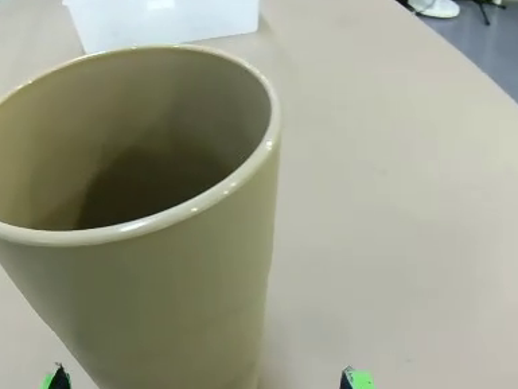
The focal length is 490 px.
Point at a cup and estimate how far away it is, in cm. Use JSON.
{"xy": [132, 244], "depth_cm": 9.2}
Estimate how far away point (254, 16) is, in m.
0.488
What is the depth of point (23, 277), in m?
0.107
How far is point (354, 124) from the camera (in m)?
0.371
